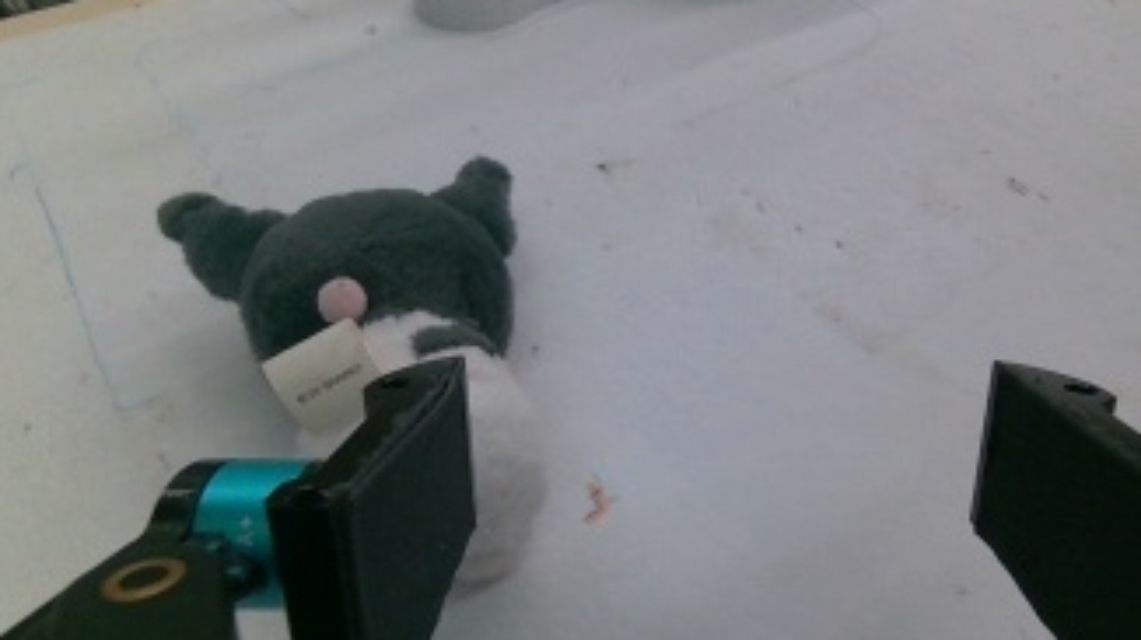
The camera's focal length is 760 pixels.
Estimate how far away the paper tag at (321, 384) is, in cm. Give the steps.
Real size ≈ 1.6 cm
Edge pixels: (285, 404), (368, 359)
Size in pixels = √((368 - 285)² + (404 - 359)²) = 94 px
Distance = focal length · real size / size in pixels = 760 · 1.6 / 94 = 12.9 cm
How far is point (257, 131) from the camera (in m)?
0.292
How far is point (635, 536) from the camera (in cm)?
18.0
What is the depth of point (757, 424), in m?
0.201
